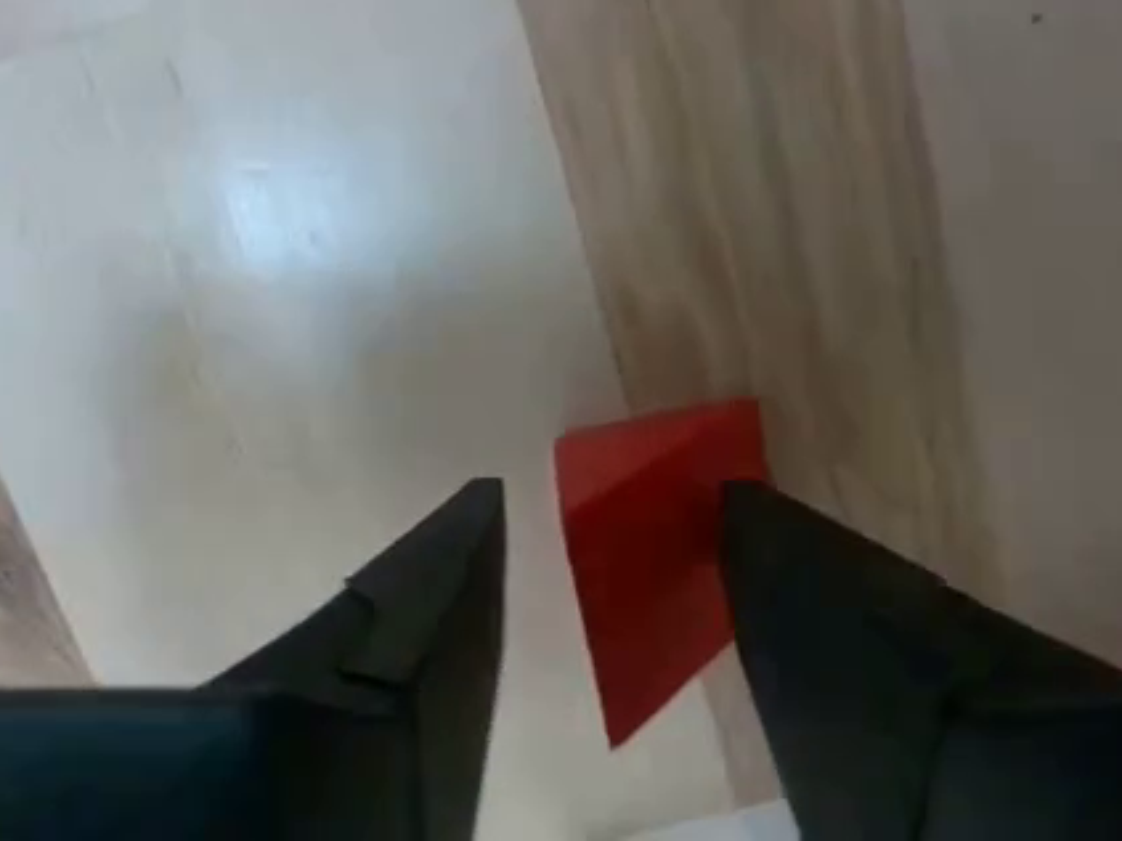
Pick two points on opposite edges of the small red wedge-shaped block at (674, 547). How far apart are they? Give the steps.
True size ≈ 3.3 cm
Endpoints: (651, 415), (697, 671)
Size in the image = sqrt((697 - 651)^2 + (671 - 415)^2) = 260 px
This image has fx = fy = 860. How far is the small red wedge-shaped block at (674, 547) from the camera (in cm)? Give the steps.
Depth = focal length * true size / size in the image = 860 * 3.3 / 260 = 10.9 cm
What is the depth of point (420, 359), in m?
0.116
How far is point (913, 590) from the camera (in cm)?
7.3
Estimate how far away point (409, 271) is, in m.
0.114
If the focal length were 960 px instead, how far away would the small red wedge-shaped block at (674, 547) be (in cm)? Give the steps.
Depth = focal length * true size / size in the image = 960 * 3.3 / 260 = 12.2 cm
